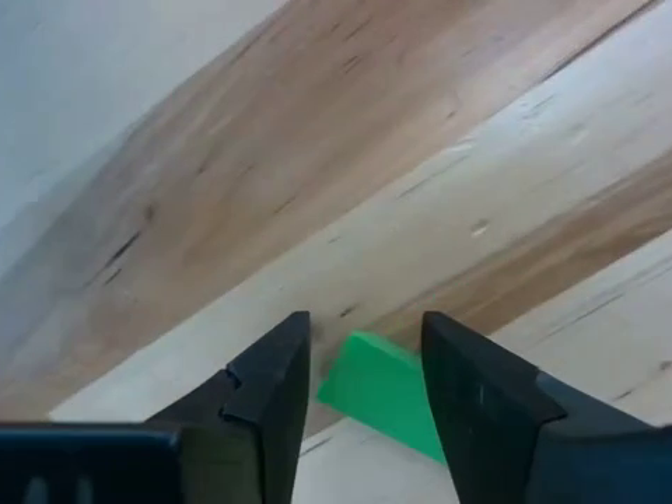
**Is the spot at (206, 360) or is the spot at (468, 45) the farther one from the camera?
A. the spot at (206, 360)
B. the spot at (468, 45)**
A

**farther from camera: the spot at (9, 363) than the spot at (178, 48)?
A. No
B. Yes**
B

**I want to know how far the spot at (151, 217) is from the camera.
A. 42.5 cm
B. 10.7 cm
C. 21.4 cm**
B

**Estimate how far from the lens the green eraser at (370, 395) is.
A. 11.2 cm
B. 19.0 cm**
A

